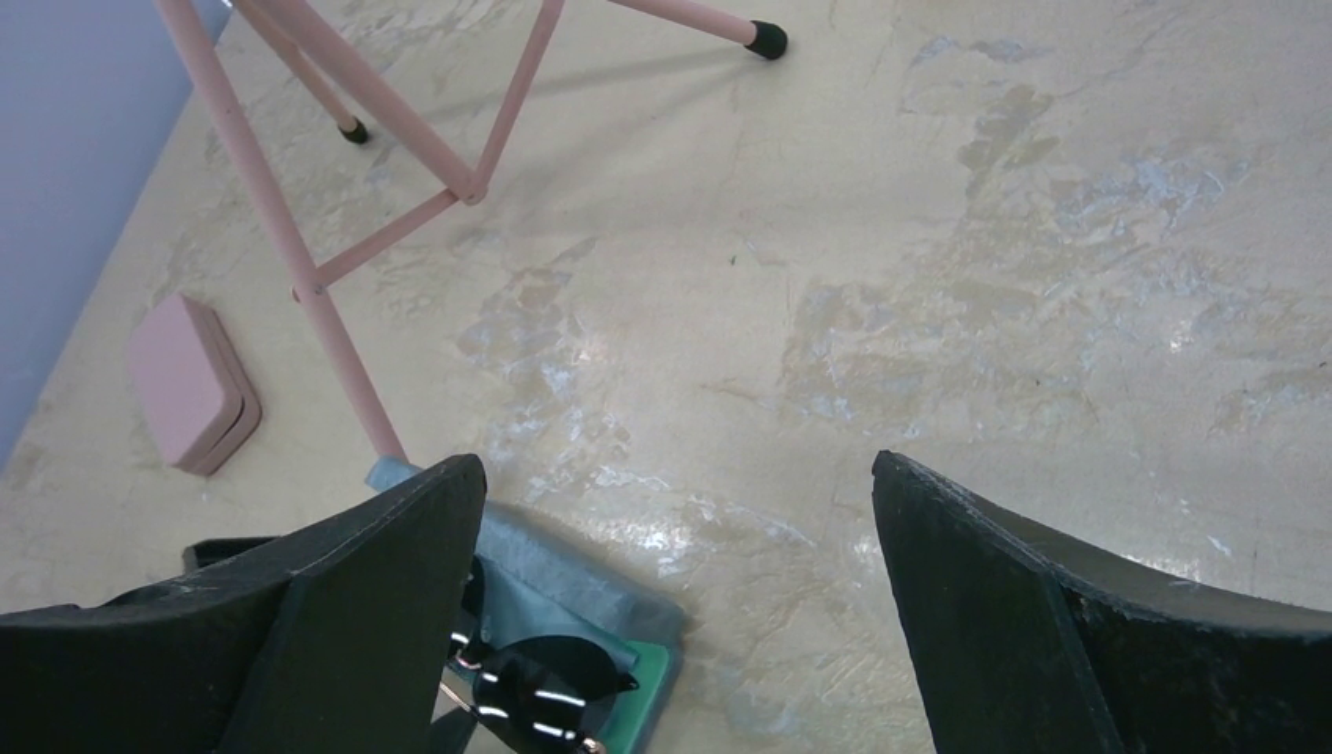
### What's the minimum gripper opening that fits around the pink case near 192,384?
Close to 0.078m.

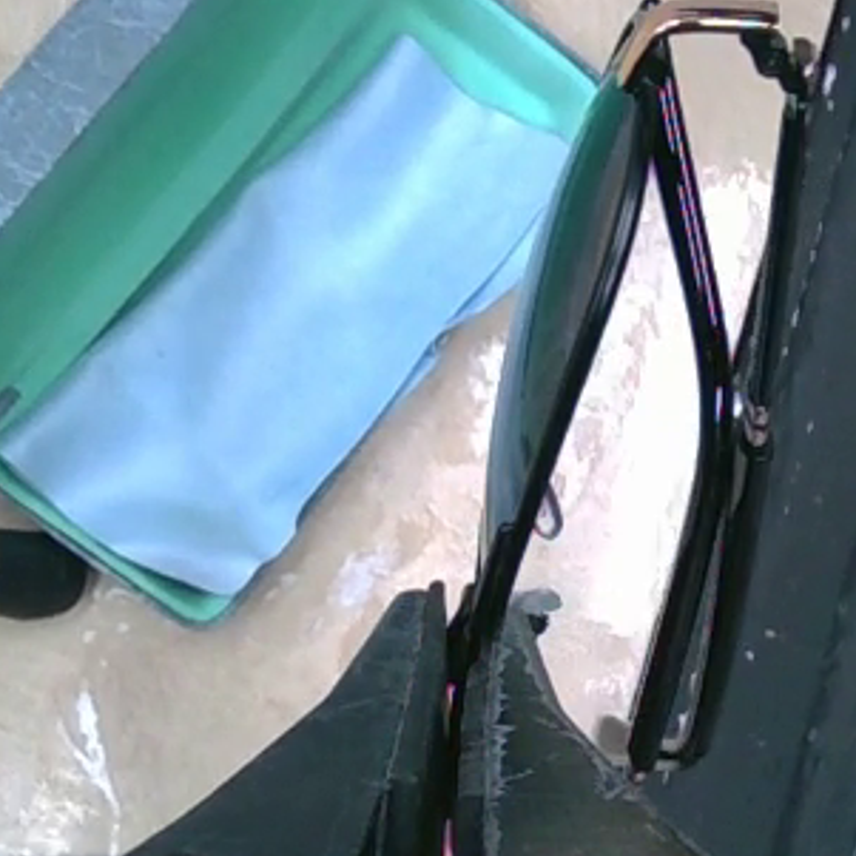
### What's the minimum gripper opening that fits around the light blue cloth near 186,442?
Close to 0.059m.

